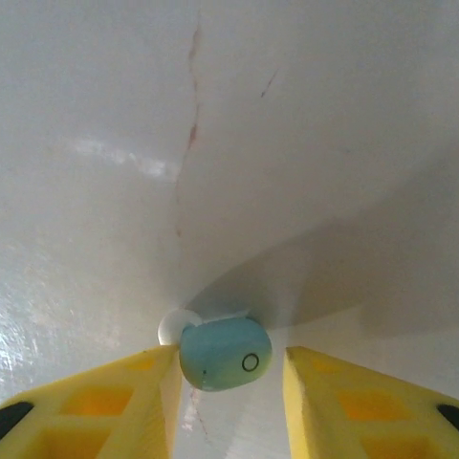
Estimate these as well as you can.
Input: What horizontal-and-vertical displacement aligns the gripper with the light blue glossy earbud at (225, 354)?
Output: left 0.002 m and up 0.008 m
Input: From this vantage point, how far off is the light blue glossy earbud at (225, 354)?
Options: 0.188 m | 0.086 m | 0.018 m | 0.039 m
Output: 0.086 m
